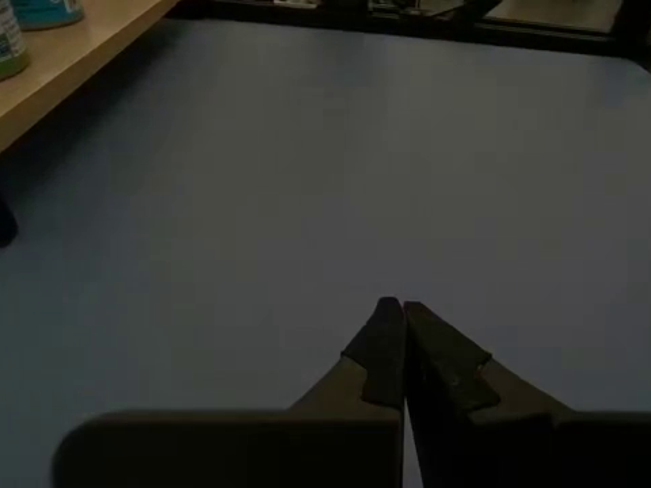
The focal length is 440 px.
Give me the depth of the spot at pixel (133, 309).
17.4 cm.
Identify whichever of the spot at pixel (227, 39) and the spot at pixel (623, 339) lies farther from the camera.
The spot at pixel (227, 39).
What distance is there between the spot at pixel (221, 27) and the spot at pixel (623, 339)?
47.0 cm.
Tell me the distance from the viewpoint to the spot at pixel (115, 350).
15.9 cm.
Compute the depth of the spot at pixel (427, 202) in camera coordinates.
24.2 cm.
